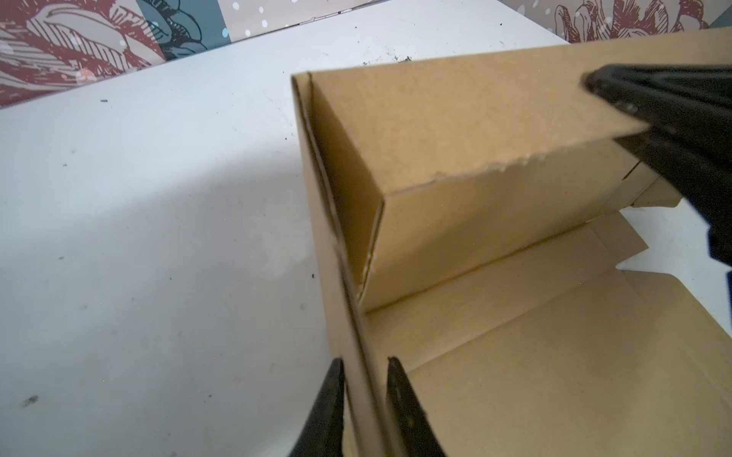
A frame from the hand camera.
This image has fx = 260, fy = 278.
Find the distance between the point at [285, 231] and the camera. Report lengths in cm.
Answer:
It's about 22.1cm away.
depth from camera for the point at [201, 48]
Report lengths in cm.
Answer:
The depth is 35.2cm.
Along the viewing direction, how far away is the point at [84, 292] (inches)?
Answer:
Roughly 7.0in.
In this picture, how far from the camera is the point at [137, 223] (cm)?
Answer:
Depth: 20.7cm.
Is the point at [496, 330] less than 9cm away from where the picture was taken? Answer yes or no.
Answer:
No.
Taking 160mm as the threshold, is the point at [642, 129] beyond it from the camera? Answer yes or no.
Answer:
No.
